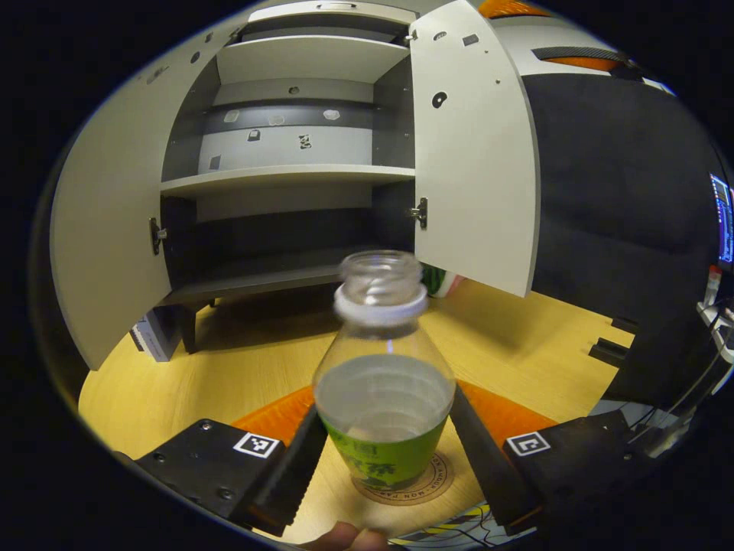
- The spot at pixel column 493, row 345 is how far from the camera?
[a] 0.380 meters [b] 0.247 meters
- a
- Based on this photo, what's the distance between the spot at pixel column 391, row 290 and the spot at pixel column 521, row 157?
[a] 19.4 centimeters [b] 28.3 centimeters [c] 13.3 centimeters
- b
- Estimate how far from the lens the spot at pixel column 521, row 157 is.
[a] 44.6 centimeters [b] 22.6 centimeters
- b
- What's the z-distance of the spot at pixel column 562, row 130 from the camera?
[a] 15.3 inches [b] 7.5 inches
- a
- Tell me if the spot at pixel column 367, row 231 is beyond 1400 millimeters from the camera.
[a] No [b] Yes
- a
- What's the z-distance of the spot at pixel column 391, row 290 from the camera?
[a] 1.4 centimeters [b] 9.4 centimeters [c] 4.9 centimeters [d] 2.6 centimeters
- b
